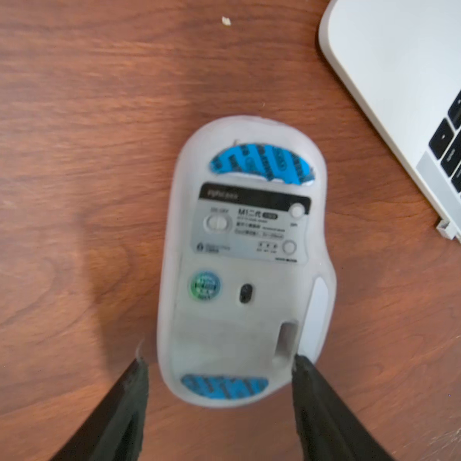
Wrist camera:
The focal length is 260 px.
For the TCP to aim directly at the white mouse at pixel 245,271, the required in-plane correction is 1 cm right and 3 cm up.
For the TCP to aim directly at the receiver at pixel 445,229, the required in-plane correction is 16 cm right and 0 cm up.
For the TCP to aim directly at the round green sticker at pixel 205,286, the required in-plane correction is 1 cm left and 3 cm up.
